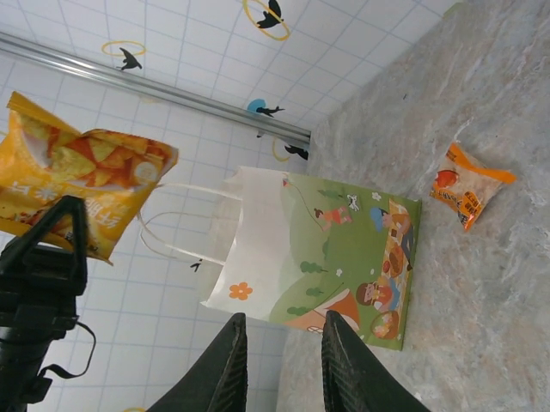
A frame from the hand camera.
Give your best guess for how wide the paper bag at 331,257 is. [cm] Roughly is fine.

18 cm

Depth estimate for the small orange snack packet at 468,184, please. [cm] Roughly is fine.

38 cm

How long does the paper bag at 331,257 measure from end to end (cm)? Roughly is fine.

29 cm

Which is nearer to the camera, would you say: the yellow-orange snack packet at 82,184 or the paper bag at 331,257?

The yellow-orange snack packet

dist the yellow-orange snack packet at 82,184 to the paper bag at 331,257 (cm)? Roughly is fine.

26 cm

